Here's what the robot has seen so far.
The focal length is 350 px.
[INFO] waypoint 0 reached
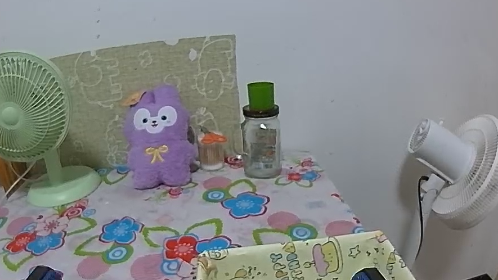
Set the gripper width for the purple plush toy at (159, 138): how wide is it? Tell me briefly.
0.126 m, roughly.
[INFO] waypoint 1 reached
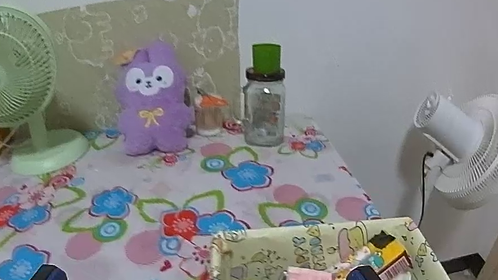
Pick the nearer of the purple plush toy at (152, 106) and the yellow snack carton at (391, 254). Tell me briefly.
The yellow snack carton is nearer the lens.
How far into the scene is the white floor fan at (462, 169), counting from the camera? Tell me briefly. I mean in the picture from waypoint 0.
Maybe 0.637 m.
